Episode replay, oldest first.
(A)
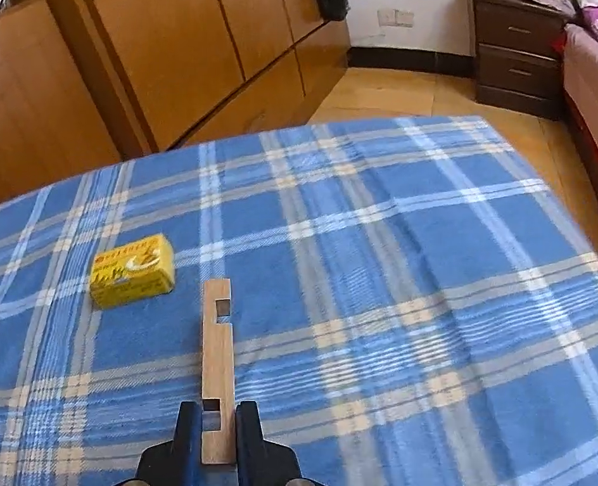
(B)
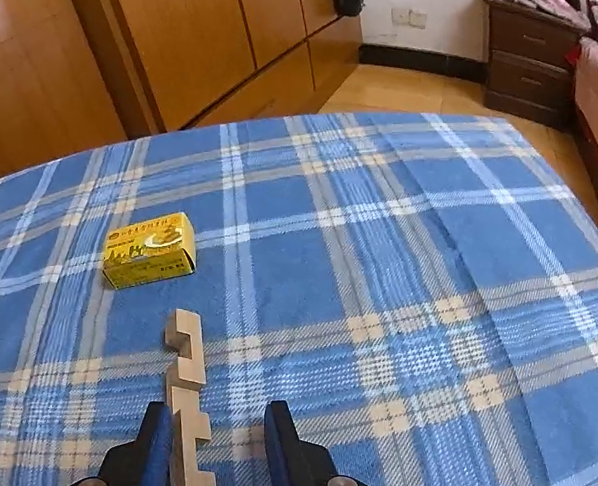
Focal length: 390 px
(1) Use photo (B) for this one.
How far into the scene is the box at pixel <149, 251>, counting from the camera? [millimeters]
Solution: 164
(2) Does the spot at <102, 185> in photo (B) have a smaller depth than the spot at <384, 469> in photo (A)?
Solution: Nope
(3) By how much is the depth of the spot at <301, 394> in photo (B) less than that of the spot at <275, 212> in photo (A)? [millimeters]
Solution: 92
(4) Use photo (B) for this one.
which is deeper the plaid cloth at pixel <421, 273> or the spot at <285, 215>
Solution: spot at <285, 215>
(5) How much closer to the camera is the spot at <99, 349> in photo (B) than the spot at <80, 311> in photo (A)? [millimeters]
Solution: 36
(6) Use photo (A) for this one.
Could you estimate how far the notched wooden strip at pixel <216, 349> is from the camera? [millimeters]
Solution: 138
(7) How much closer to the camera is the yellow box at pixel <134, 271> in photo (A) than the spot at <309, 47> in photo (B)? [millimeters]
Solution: 1110
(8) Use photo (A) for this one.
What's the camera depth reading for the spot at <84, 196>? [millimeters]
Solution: 273
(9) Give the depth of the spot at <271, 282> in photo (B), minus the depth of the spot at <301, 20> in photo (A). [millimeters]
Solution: -1143
